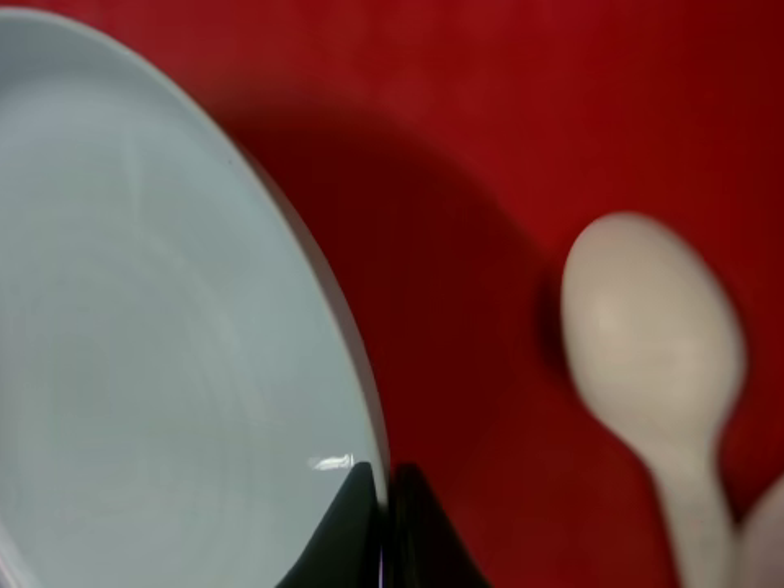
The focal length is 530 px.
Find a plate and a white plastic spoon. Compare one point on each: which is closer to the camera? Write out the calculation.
Plate: pixel (126, 422), depth: about 14.3 cm
White plastic spoon: pixel (654, 337), depth: about 10.7 cm
Compare the depths: 10.7 < 14.3
Closer to the camera: white plastic spoon
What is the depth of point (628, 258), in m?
0.11
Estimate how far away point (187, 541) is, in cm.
13.4
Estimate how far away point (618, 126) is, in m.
0.11
